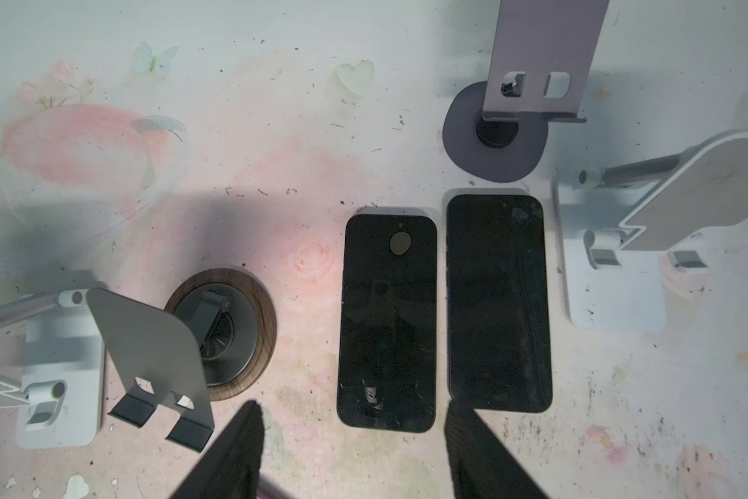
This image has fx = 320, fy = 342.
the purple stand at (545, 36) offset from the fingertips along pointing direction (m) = 0.157
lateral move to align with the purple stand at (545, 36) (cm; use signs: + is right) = 11.8
